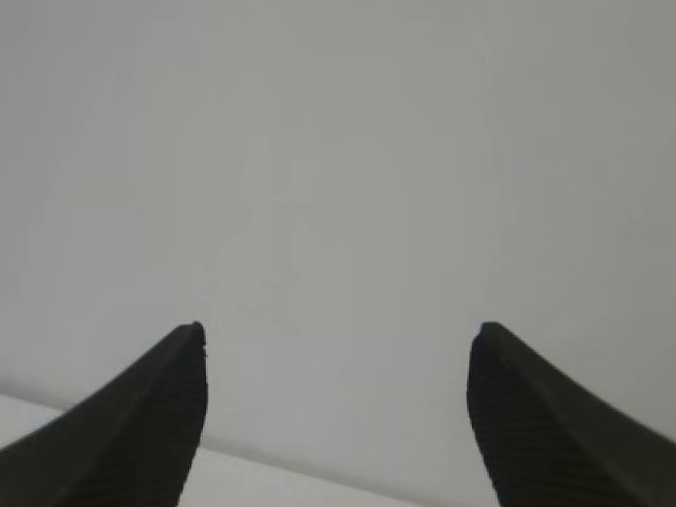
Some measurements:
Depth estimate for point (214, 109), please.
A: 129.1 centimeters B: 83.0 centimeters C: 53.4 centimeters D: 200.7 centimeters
C
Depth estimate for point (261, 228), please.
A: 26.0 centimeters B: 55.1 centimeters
B
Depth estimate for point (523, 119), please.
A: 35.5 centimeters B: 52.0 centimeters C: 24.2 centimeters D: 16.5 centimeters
B
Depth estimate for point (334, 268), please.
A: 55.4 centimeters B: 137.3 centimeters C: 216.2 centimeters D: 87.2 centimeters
A
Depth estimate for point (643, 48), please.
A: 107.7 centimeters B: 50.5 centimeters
B
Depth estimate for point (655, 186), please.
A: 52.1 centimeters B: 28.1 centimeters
A
